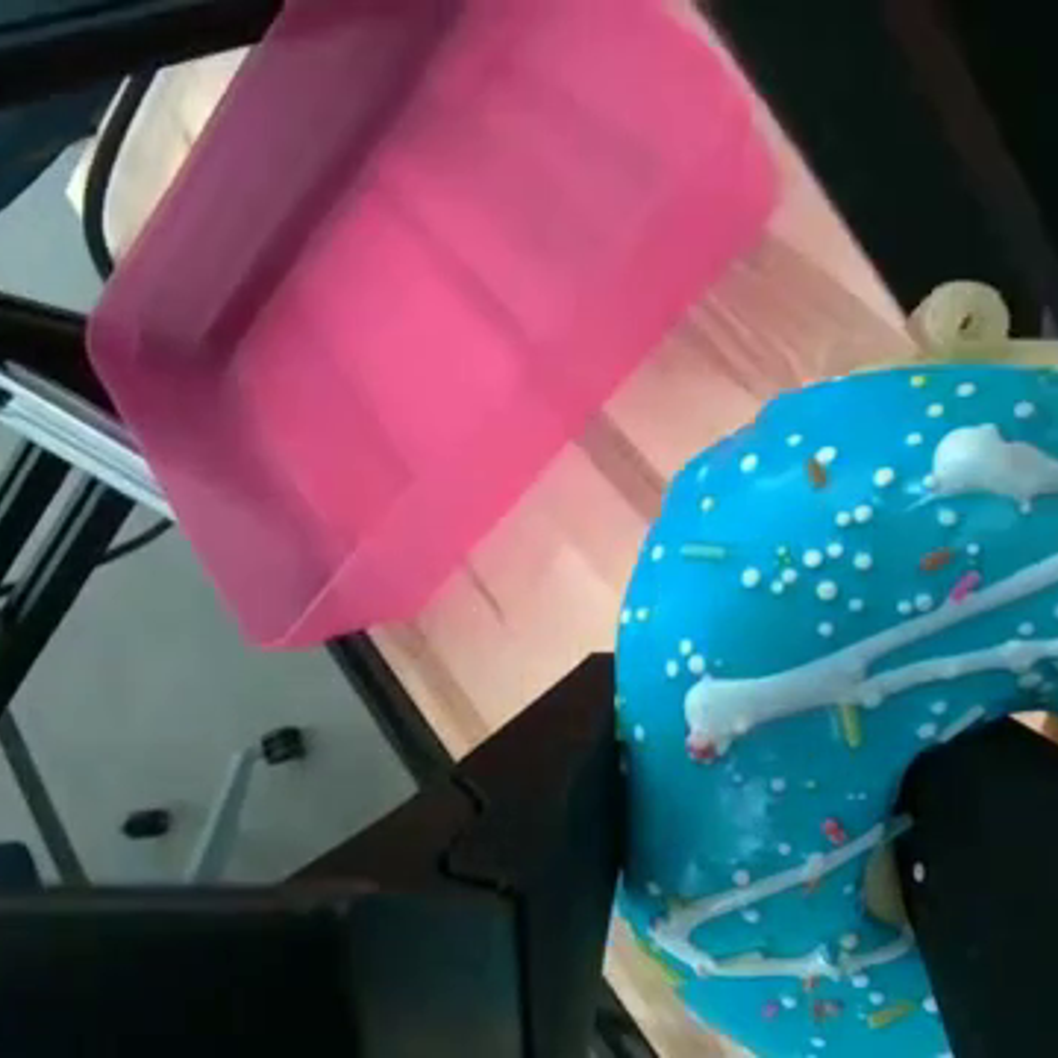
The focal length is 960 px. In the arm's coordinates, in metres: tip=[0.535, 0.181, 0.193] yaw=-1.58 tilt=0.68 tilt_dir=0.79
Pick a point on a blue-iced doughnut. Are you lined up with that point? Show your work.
Blue-iced doughnut: at (927, 568)
Where the gripper would land if lowered vertically: (755, 695)
Error right in the image ≈ 0.026 m
Error up in the image ≈ 0.012 m
Image right, in the arm's axes = (cos(yaw), sin(yaw)) = (cos(-1.58), sin(-1.58)) = (-0.009, -1.000)
Image up, in the arm's axes = (-sin(yaw), cos(yaw)) = (1.000, -0.009)
Move = error right * image right + error up * image up = 0.026 * (-0.009, -1.000) + 0.012 * (1.000, -0.009) = (0.012, -0.026) m
Target = tip + move = (0.535, 0.181) + (0.012, -0.026) = (0.547, 0.155) m
Length of the move = sqrt(0.012^2 + (-0.026)^2) = 0.029 m
Lined up (within 0.02 m)? 0.029 >= 0.02, so no
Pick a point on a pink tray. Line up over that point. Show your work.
Pink tray: at (468, 201)
Where the gripper would land if lowered vertically: (755, 695)
Error right in the image ≈ -0.213 m
Error up in the image ≈ 0.181 m
Image right, in the arm's axes = (cos(yaw), sin(yaw)) = (cos(-1.58), sin(-1.58)) = (-0.009, -1.000)
Image up, in the arm's axes = (-sin(yaw), cos(yaw)) = (1.000, -0.009)
Move = error right * image right + error up * image up = -0.213 * (-0.009, -1.000) + 0.181 * (1.000, -0.009) = (0.183, 0.211) m
Target = tip + move = (0.535, 0.181) + (0.183, 0.211) = (0.718, 0.392) m
Length of the move = sqrt(0.183^2 + 0.211^2) = 0.279 m
Lined up before the move (within 0.02 m)? 0.279 >= 0.02, so no
